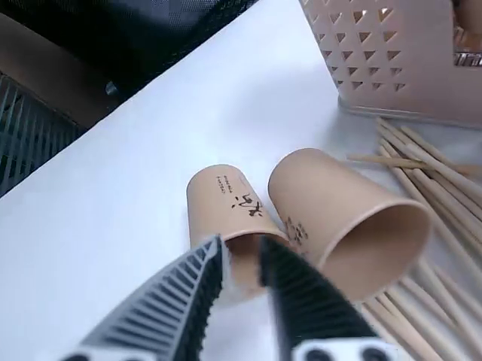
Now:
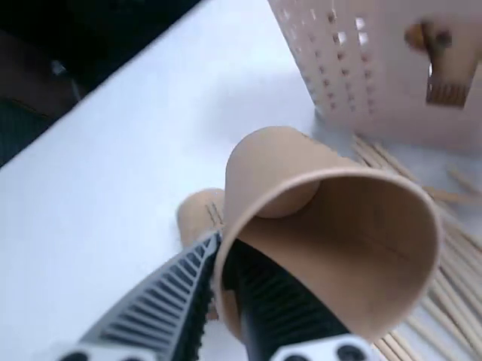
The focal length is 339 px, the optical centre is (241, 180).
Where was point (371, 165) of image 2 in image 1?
[397, 149]
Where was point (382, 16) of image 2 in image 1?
out of view
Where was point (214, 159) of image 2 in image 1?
[235, 150]
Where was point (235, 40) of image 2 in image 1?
[265, 44]
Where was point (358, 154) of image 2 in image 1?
[383, 137]
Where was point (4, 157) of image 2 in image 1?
hidden
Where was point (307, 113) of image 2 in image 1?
[331, 101]
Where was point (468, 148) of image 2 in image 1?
out of view
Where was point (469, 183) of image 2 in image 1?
out of view
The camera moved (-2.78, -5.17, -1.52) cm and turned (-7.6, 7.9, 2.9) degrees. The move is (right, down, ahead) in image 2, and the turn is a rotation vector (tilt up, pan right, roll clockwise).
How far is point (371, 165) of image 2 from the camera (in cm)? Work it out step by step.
In image 1: (397, 149)
Lens distortion: small
Corrected for the turn = (397, 149) rotated by (7.6, -7.9, -2.9) degrees = (343, 99)
Disparity in y = 99 - 165 = -66 px
Pixels from centre = 99 - 180 = -81 px
Depth = (focal length * move down - pixels from centre * move ahead) / disparity = (339 * (-5.17) - (-81) * (-1.52)) / (-66) = (-1752.63 - 123.12) / (-66) = -1875.75 / (-66) = 28.4 cm
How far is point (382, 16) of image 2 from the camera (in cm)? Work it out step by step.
In image 1: out of view, so can't triangulate
Estimated depth: about 17.0 cm
